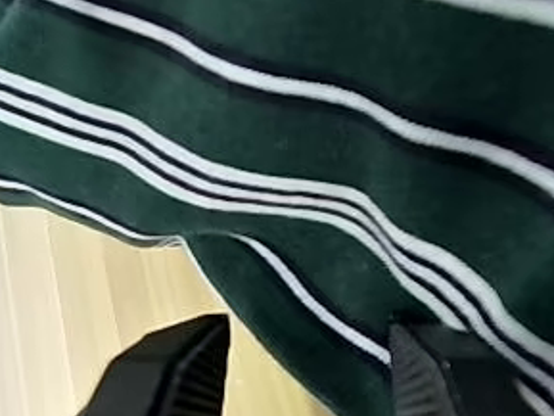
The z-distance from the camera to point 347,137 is 9.0 cm.
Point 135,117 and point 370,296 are 5.5 cm apart.
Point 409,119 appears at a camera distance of 8.3 cm.
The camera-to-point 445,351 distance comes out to 7.2 cm.
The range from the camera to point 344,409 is 11.4 cm.
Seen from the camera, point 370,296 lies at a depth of 10.5 cm.
